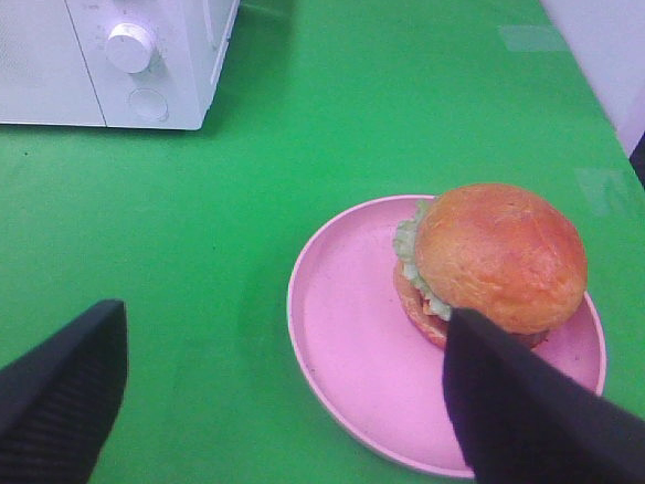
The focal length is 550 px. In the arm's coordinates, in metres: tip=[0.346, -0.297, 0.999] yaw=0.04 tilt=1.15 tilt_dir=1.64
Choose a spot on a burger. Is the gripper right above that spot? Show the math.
Burger: at (496, 259)
Where the gripper would land: below the image
Error right in the image: about 0.104 m
Error up in the image: about 0.123 m
Image right, in the arm's axes = (cos(yaw), sin(yaw)) = (cos(0.04), sin(0.04)) = (0.999, 0.040)
Image up, in the arm's axes = (-sin(yaw), cos(yaw)) = (-0.040, 0.999)
Move = error right * image right + error up * image up = 0.104 * (0.999, 0.040) + 0.123 * (-0.040, 0.999) = (0.099, 0.127) m
Target = tip + move = (0.346, -0.297) + (0.099, 0.127) = (0.445, -0.170) m
Length of the move = sqrt(0.099^2 + 0.127^2) = 0.161 m
Lined up (within 0.02 m)? 0.161 >= 0.02, so no
